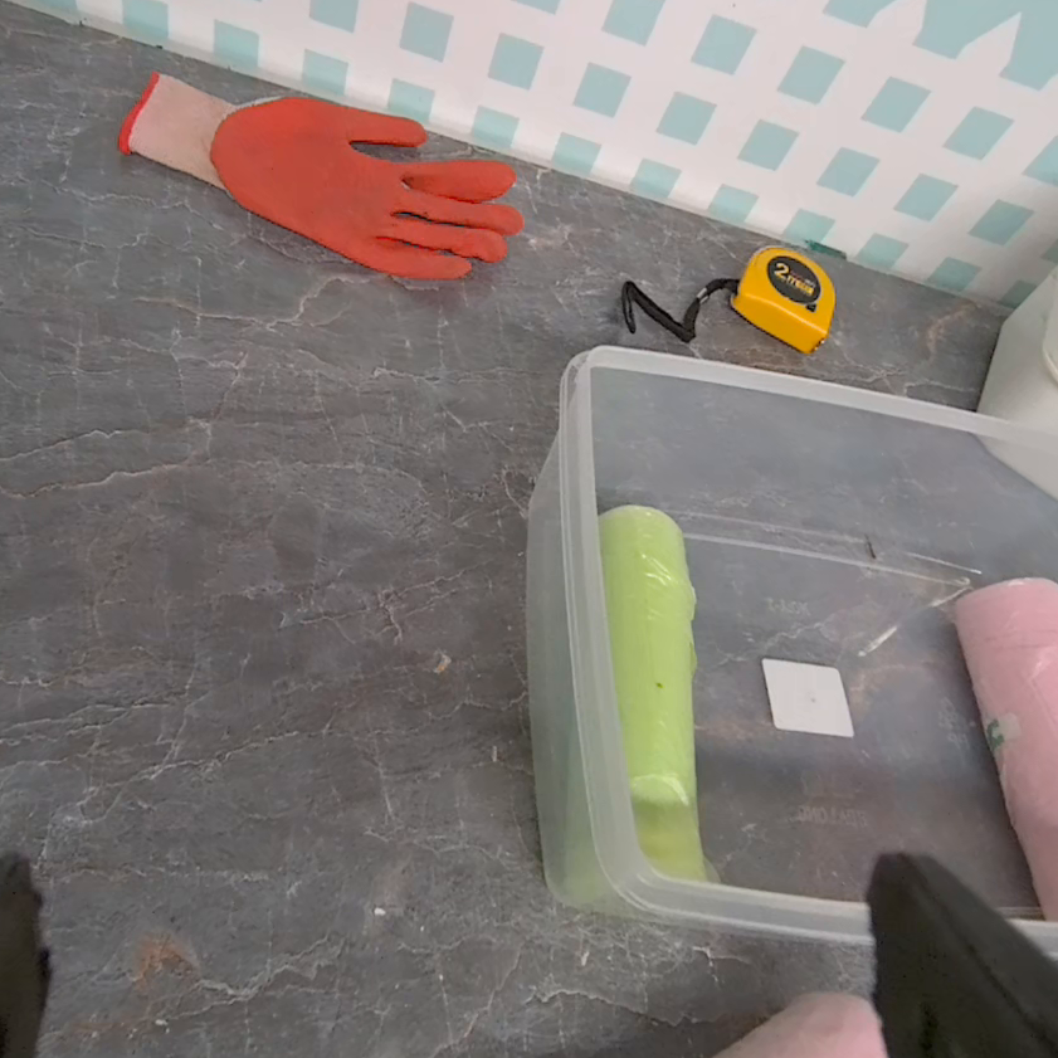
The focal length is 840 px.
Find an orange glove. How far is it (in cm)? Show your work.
Location: (413, 220)
Edge pixels: (150, 84), (505, 247)
Apparent size = sqrt((505 - 150)^2 + (247 - 84)^2) = 391 px
Real size ≈ 22.4 cm
Distance = focal length * real size / apparent size = 840 * 22.4 / 391 = 48.1 cm
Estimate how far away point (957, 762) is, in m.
0.391
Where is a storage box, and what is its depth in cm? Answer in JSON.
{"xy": [849, 503], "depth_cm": 43.0}
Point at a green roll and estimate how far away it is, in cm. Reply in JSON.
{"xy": [648, 588], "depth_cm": 33.9}
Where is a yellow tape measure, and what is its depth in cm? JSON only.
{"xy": [781, 298], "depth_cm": 50.7}
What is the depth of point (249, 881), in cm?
29.6
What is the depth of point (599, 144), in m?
0.590
